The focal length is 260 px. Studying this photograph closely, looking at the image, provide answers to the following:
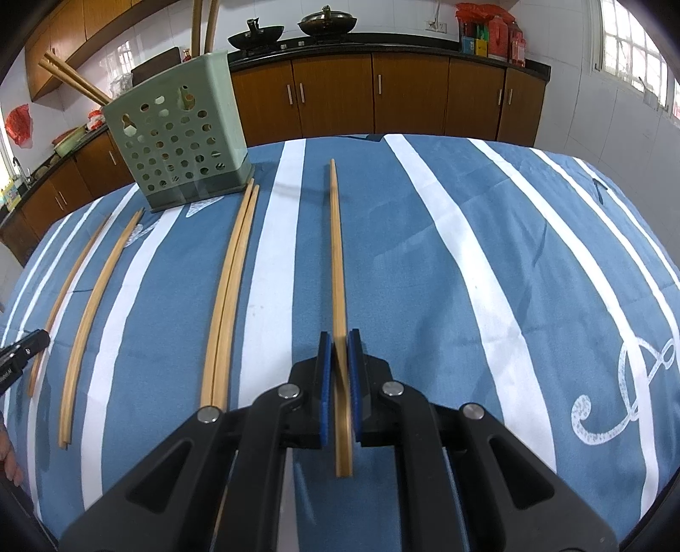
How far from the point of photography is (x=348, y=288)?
0.510 feet

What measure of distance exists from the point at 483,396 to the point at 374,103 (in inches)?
54.62

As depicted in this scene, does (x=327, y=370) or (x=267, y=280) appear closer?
(x=327, y=370)

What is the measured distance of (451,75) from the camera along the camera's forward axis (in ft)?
3.206

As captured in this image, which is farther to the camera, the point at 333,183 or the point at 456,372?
the point at 333,183

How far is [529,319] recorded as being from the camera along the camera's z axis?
128 millimetres

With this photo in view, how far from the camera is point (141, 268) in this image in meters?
0.183

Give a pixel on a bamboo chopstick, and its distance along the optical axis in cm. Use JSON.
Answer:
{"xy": [335, 254], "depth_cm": 16.9}

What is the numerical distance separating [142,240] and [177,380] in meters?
0.170

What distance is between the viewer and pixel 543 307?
13.2 cm

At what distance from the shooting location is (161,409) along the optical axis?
10.9cm

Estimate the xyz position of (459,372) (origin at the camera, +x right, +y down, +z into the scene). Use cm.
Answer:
(6.1, 4.8, 11.5)

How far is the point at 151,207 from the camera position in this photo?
0.793 ft

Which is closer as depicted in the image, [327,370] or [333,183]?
[327,370]

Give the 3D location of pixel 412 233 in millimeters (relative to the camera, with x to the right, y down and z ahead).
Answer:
(53, -32, 183)

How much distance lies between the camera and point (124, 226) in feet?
0.772

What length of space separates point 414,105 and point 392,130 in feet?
0.647

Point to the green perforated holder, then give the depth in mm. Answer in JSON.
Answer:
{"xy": [178, 144], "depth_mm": 191}

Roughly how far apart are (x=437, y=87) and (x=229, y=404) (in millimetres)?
1526
